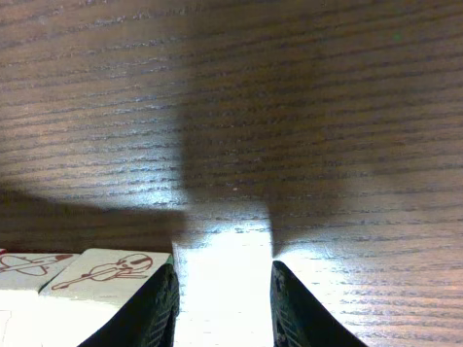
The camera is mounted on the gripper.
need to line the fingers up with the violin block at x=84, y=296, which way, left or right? I'd say left.
